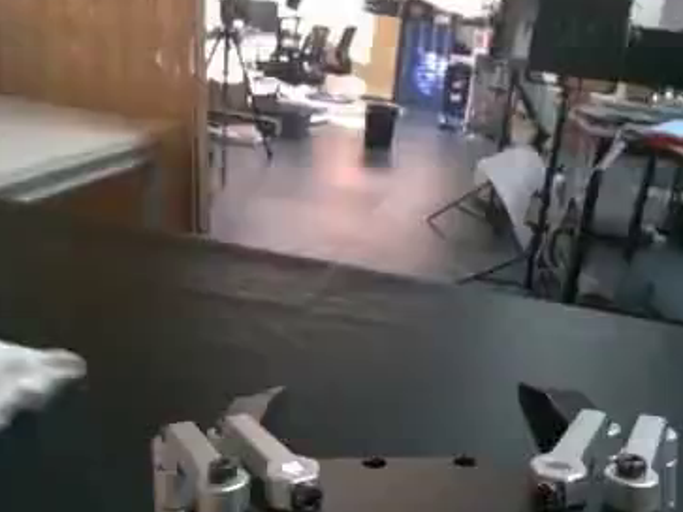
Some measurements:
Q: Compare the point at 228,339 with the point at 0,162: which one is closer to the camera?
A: The point at 228,339
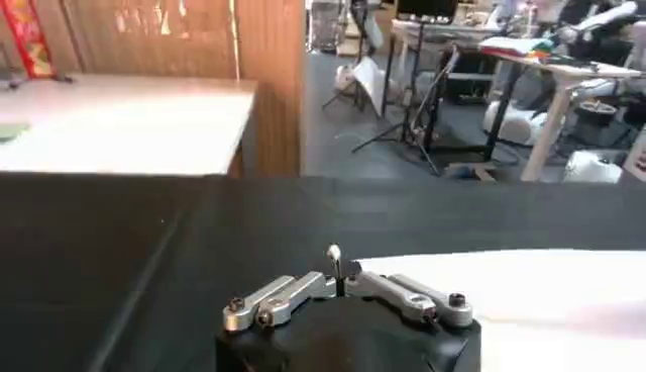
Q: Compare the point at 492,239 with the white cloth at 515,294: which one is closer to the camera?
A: The white cloth at 515,294
